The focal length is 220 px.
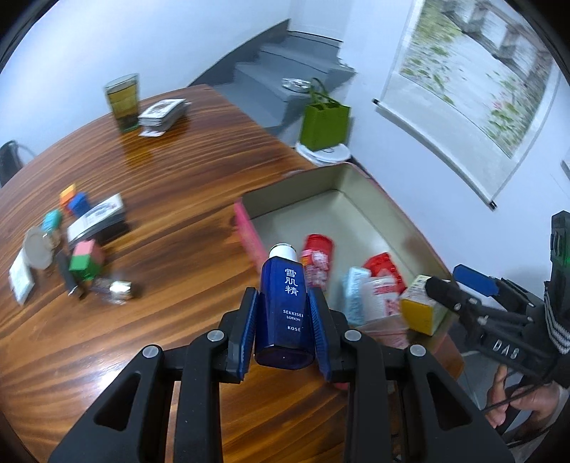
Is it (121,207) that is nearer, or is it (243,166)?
(121,207)

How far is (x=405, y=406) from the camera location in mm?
46

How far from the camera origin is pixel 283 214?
0.286 m

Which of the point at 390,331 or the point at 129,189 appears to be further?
the point at 129,189

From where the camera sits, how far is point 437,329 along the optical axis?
0.183 meters

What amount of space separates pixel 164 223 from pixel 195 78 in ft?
5.881

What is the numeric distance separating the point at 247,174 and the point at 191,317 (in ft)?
0.735

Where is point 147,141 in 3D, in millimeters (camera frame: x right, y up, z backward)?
(-278, 202, -360)

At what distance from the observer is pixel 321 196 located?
317 mm

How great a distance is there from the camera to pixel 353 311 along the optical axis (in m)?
0.198

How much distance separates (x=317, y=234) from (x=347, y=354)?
0.180 metres

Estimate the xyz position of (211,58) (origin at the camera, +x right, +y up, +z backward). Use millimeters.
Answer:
(-568, 1471, -1264)

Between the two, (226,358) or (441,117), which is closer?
(226,358)

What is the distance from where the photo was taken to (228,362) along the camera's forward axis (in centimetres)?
6.4

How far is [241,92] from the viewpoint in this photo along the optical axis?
142.3cm

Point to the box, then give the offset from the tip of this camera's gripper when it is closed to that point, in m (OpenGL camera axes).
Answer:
(351, 213), offset (0.103, 0.071, -0.176)

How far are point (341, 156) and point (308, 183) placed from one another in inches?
39.63

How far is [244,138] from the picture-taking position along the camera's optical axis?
0.389 metres
